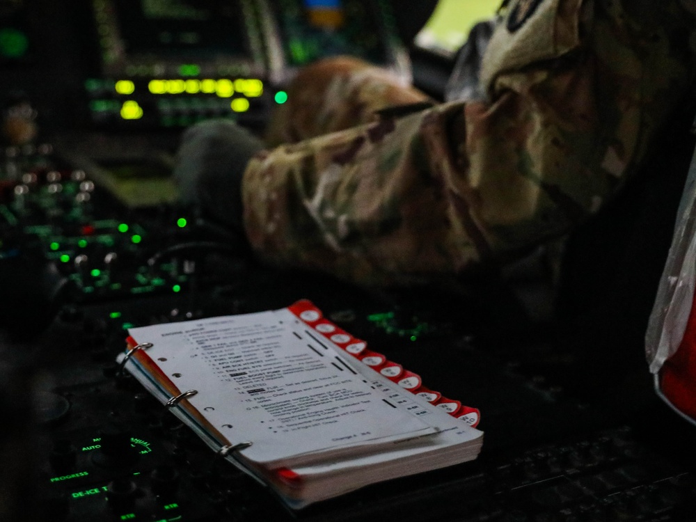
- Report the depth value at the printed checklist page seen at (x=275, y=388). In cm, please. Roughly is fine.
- roughly 83 cm
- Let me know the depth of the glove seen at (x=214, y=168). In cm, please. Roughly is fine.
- roughly 121 cm
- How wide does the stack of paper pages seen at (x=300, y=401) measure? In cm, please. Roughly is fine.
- roughly 12 cm
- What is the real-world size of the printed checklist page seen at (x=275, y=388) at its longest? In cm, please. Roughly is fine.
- roughly 22 cm
